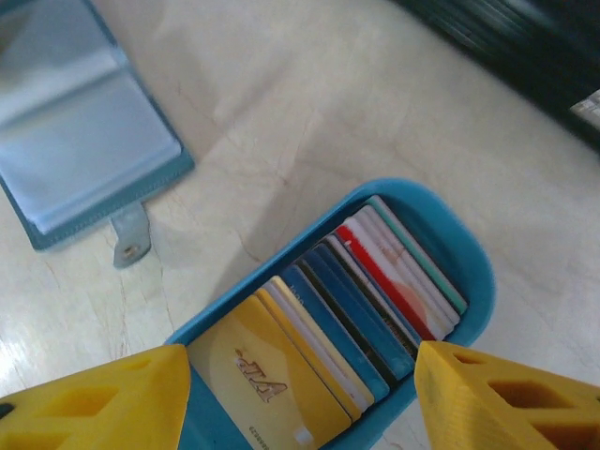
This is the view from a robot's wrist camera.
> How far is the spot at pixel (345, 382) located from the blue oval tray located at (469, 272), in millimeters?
That's roughly 95 millimeters.
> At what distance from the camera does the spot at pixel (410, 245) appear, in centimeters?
About 21.6 centimeters from the camera.
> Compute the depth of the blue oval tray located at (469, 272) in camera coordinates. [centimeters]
Approximately 21.3 centimeters.
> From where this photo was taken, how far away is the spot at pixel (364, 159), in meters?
About 0.255 meters from the camera.
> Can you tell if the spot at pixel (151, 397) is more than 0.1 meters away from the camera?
No
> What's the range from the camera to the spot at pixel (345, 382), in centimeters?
About 19.6 centimeters from the camera.
